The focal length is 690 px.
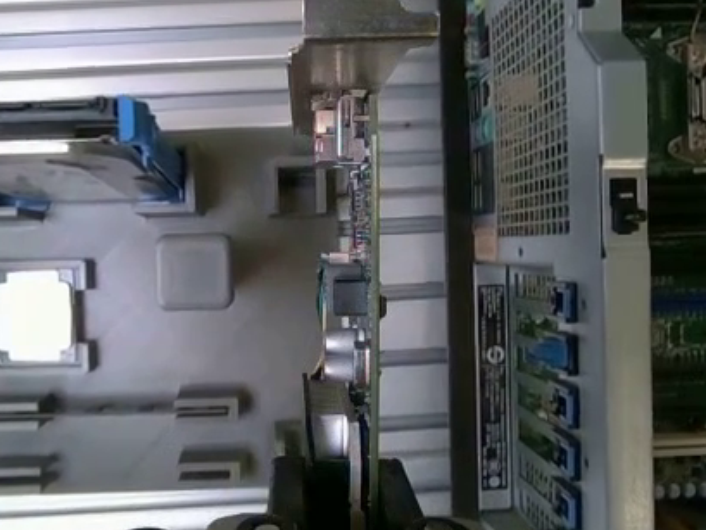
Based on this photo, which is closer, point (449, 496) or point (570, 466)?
point (570, 466)

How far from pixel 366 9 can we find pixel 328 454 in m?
0.10

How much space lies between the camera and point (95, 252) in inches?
14.96

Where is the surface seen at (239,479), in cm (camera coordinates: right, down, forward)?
(-6.3, 11.8, 37.2)

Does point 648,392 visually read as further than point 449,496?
No

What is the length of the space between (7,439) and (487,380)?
0.28m

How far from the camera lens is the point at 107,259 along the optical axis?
0.38m

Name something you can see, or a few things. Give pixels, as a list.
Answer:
- gpu (349, 282)

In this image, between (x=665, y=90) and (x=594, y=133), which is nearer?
(x=594, y=133)

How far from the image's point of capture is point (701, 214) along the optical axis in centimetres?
40.6

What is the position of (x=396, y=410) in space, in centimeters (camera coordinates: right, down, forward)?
(2.5, 8.7, 41.1)

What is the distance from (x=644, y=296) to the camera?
247 millimetres

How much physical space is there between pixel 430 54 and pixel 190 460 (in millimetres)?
272

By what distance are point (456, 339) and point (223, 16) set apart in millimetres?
231

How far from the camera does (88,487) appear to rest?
38.3cm

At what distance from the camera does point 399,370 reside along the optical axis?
41.1cm

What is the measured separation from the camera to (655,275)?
405mm

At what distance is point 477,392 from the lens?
39.8 cm
